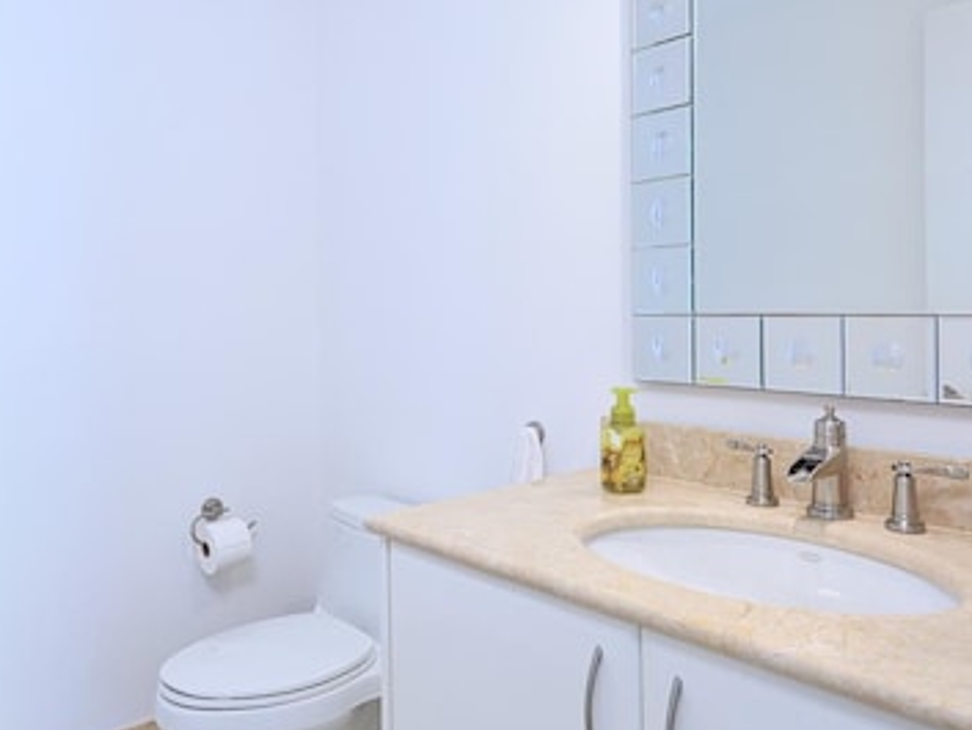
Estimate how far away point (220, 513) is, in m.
2.14
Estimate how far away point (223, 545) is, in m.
2.08
